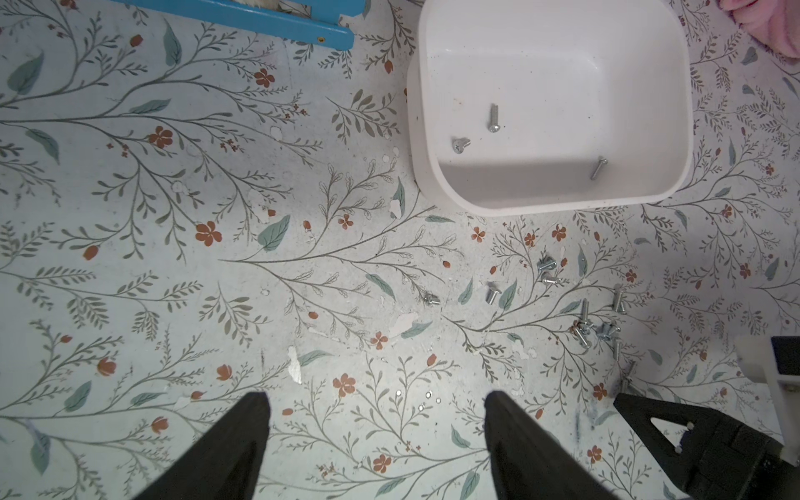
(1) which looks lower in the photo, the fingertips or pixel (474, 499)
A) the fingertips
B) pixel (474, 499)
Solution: B)
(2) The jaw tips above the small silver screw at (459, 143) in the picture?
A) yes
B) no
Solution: B)
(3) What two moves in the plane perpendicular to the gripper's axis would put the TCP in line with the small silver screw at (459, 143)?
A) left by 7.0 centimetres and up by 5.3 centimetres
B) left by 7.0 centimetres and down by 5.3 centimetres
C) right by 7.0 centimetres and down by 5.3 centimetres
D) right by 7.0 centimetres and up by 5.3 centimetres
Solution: D)
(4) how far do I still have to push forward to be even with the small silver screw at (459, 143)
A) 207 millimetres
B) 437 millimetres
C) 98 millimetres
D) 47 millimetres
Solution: A)
